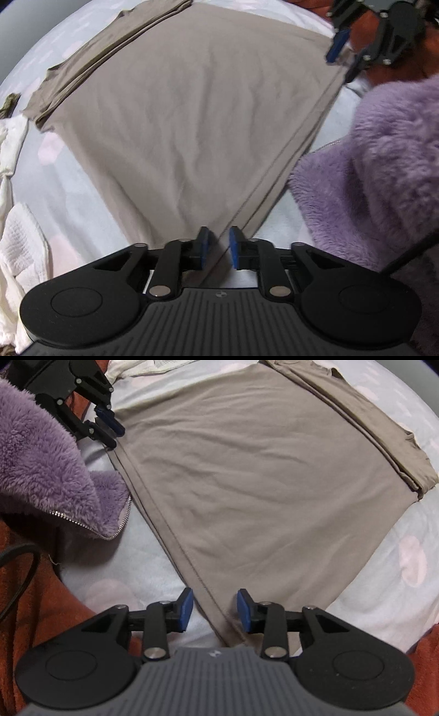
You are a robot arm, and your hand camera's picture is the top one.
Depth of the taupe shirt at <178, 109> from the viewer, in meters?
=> About 0.19 meters.
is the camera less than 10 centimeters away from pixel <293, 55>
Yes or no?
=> No.
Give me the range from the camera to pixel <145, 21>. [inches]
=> About 11 inches.
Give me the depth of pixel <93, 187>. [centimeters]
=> About 17 centimeters.
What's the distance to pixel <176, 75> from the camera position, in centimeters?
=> About 21 centimeters.
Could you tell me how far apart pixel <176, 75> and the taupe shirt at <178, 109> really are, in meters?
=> About 0.05 meters.
